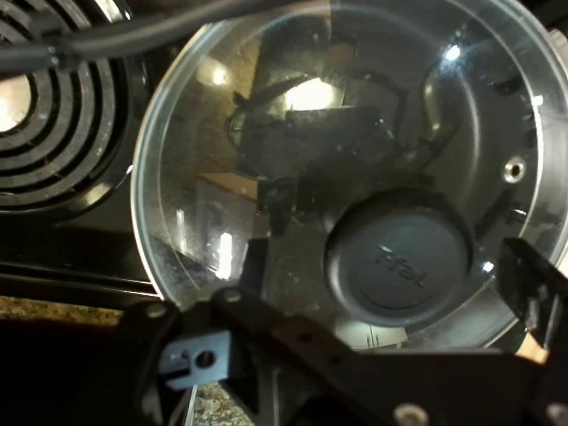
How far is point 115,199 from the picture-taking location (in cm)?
30.8

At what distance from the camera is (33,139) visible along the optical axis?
0.28m

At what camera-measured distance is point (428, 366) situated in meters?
0.09

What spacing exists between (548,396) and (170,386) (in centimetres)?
8.5

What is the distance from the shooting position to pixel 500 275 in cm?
15.9

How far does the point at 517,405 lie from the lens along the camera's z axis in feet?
0.26

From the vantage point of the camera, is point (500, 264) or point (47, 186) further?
point (47, 186)

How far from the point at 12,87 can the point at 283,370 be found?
0.862ft

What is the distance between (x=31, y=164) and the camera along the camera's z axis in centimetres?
28.7

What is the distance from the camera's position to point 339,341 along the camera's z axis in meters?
0.09

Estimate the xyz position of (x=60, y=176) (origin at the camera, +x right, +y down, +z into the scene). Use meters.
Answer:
(-0.144, -0.024, 0.289)

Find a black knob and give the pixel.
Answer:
[399,260]

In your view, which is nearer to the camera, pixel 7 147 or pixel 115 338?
pixel 115 338

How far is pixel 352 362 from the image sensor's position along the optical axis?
0.08 m

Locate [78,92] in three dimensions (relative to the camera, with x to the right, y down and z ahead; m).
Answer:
(-0.125, -0.074, 0.273)

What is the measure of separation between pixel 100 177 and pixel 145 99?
0.06m

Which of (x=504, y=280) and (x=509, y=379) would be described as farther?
(x=504, y=280)

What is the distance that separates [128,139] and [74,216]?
2.75 inches
